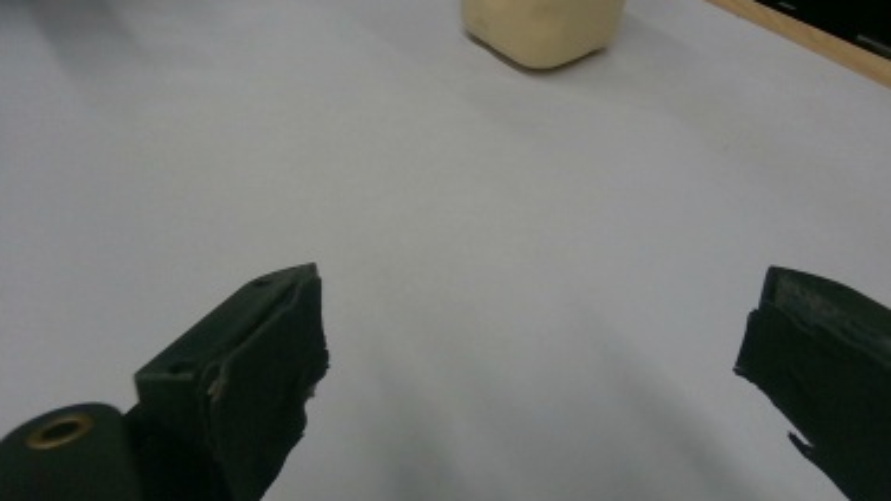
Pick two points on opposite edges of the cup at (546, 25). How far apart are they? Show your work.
Physical span ≈ 9.6 cm
Opposite edges: (464, 25), (618, 25)
Span in pixels = 618 − 464 = 154 px
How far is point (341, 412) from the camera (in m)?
0.168
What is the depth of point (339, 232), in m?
0.218
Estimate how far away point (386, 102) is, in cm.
28.2
